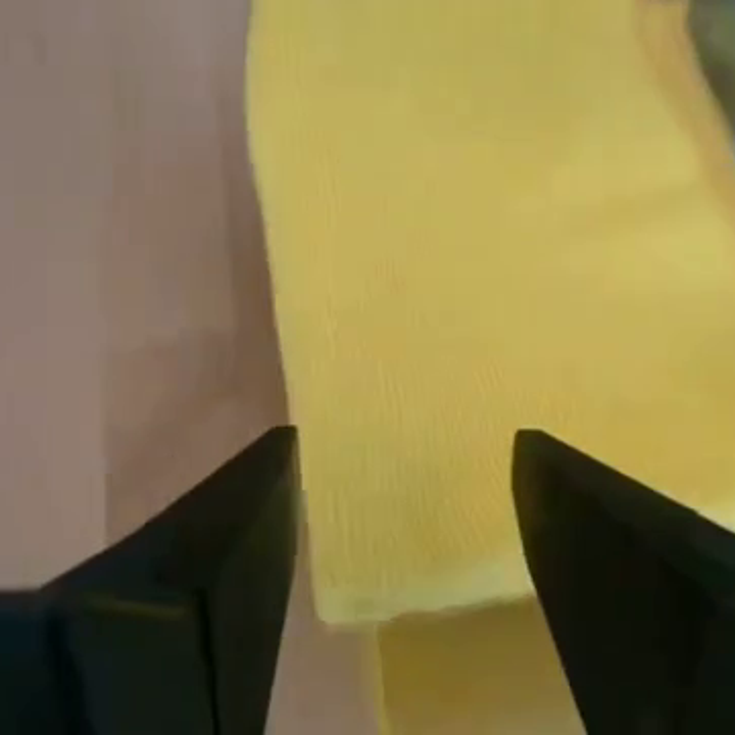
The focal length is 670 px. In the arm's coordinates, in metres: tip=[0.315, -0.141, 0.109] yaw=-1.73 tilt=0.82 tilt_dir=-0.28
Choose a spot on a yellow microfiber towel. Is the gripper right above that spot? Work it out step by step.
Yellow microfiber towel: pixel (537, 274)
Going straight down, the gripper lands at: (360, 538)
Gap right in the image ≈ 0.049 m
Gap up in the image ≈ 0.072 m
Image right, in the arm's axes = (cos(yaw), sin(yaw)) = (cos(-1.73), sin(-1.73)) = (-0.159, -0.987)
Image up, in the arm's axes = (-sin(yaw), cos(yaw)) = (0.987, -0.159)
Move = gap right · image right + gap up · image up = 0.049 · (-0.159, -0.987) + 0.072 · (0.987, -0.159) = (0.063, -0.060) m
Target = tip + move = (0.315, -0.141) + (0.063, -0.060) = (0.378, -0.201) m
Length of the move = √(0.063² + (-0.060)²) = 0.087 m
Lined up (within 0.02 m)? 0.087 ≥ 0.02, so no
